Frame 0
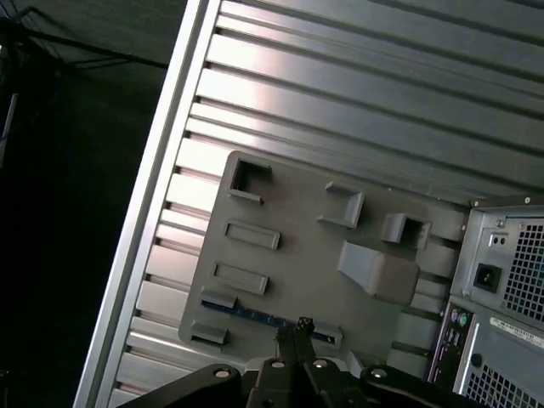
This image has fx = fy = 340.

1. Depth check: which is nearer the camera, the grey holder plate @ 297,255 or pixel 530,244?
pixel 530,244
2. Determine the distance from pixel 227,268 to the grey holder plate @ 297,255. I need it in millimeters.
about 74 mm
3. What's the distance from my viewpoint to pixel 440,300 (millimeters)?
about 355 mm
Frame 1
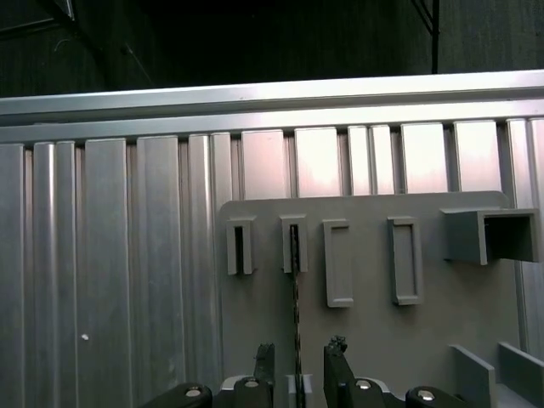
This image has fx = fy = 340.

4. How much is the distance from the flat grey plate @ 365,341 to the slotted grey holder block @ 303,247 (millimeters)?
about 82 mm
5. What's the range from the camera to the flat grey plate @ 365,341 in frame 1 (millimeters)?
about 237 mm
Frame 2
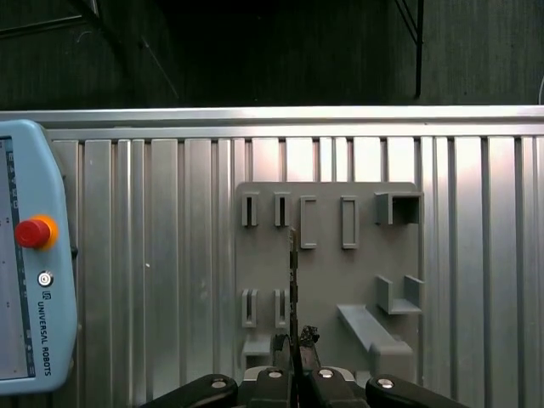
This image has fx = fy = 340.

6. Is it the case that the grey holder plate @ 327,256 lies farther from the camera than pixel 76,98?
no
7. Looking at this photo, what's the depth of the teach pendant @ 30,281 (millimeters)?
about 353 mm
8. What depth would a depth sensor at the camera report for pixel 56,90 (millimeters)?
about 1219 mm
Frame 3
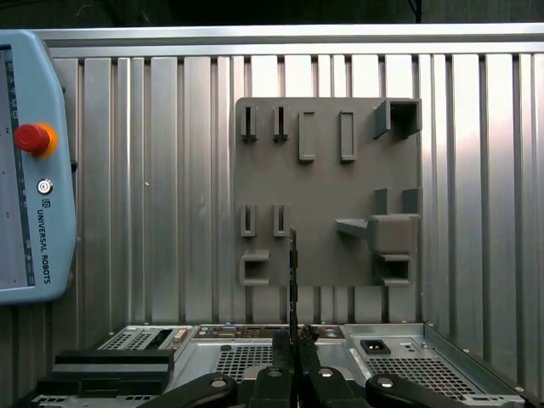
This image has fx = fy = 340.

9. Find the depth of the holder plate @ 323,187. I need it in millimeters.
about 384 mm
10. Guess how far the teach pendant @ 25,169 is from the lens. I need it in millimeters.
about 354 mm
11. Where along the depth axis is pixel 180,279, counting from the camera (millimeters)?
about 392 mm
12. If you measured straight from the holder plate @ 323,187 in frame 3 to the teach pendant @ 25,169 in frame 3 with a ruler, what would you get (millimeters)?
about 323 mm
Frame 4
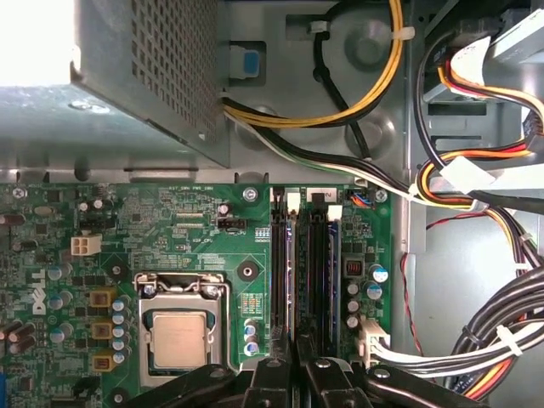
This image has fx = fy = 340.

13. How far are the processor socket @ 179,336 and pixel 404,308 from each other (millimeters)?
about 130 mm
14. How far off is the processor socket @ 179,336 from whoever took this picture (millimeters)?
about 186 mm
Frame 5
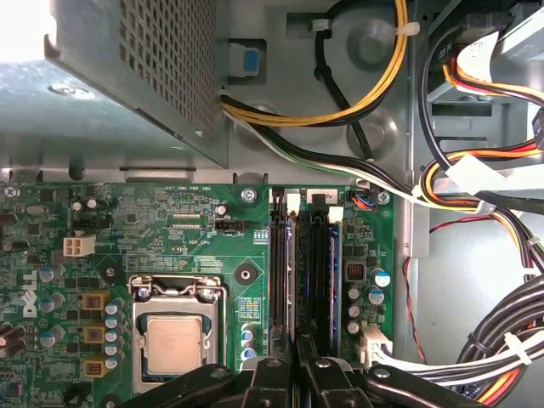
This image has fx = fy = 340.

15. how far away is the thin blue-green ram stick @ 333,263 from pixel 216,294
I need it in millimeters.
about 67 mm
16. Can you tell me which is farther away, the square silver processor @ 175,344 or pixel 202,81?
the square silver processor @ 175,344
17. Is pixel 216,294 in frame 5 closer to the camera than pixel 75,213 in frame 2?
yes
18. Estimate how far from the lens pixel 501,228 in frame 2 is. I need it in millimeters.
about 389 mm
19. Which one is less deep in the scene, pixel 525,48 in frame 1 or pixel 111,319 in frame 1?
pixel 111,319 in frame 1
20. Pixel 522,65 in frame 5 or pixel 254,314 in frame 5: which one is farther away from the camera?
pixel 254,314 in frame 5
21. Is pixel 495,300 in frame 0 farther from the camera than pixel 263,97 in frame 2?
no
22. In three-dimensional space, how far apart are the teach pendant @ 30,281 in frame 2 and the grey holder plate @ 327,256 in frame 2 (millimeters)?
about 322 mm
